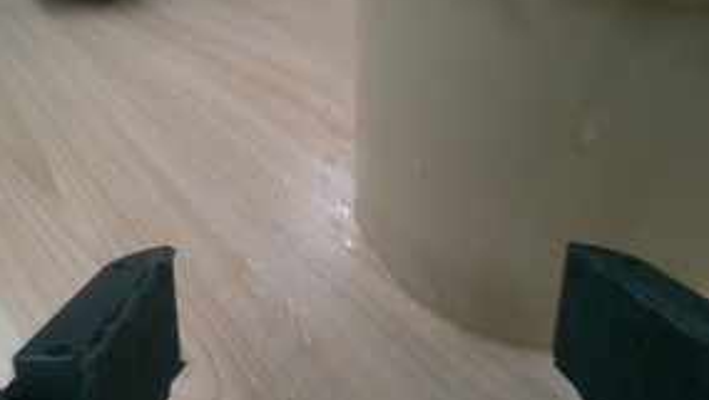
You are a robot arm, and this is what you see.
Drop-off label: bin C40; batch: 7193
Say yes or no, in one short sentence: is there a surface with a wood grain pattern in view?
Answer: Yes, a surface with a wood grain pattern is in view.
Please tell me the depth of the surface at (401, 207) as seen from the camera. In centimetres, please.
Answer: approx. 16.5cm
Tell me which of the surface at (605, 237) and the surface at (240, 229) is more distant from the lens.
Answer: the surface at (240, 229)
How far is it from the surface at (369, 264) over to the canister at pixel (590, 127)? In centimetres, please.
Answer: approx. 10.4cm
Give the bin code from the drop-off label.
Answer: C40
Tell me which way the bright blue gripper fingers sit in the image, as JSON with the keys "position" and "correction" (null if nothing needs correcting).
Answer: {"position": "one at the lower left and one at the lower right", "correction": "the gripper fingers are dark grey or black, not bright blue"}
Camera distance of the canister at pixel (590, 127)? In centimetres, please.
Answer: approx. 10.8cm
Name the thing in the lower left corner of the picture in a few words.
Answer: A dark gripper finger.
